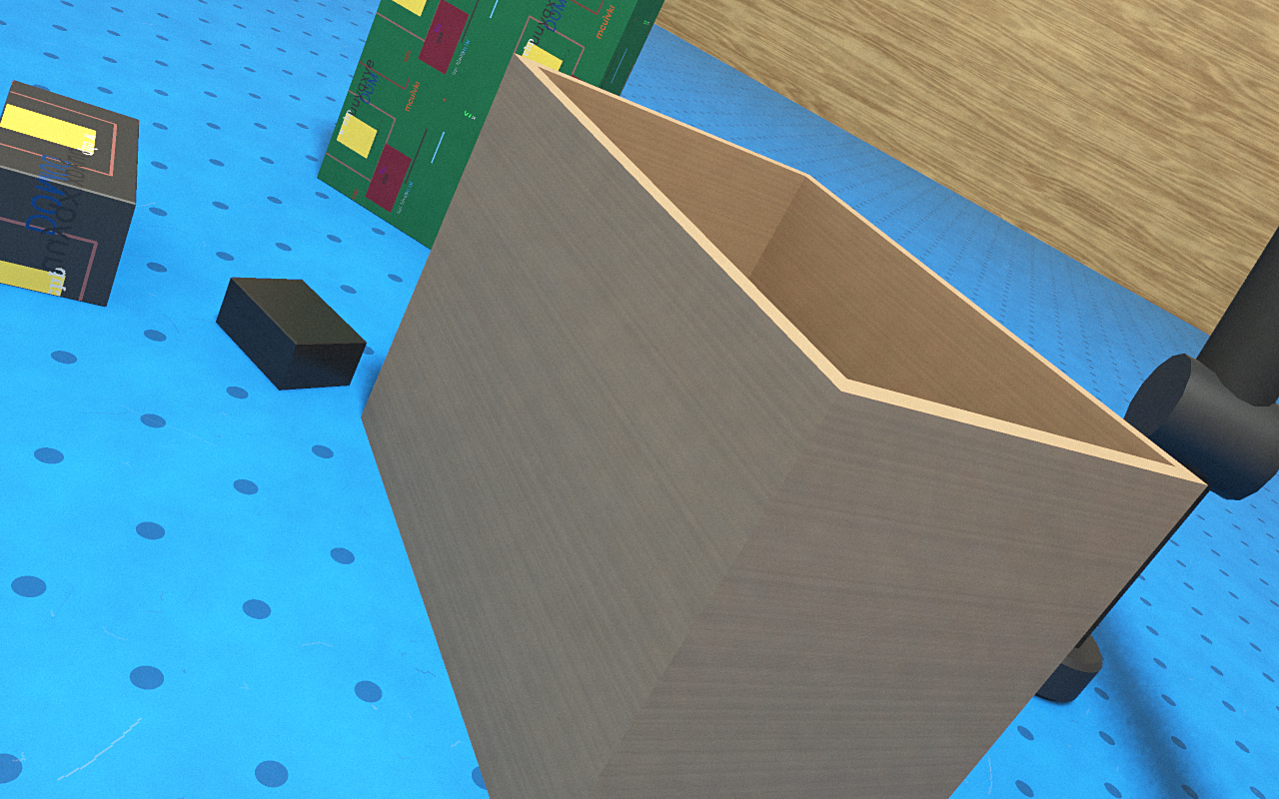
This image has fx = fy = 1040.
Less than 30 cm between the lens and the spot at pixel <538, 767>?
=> no
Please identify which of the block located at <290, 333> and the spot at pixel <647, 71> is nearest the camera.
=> the block located at <290, 333>
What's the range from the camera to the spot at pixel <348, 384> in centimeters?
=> about 61 cm
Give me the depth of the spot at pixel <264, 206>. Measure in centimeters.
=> about 78 cm
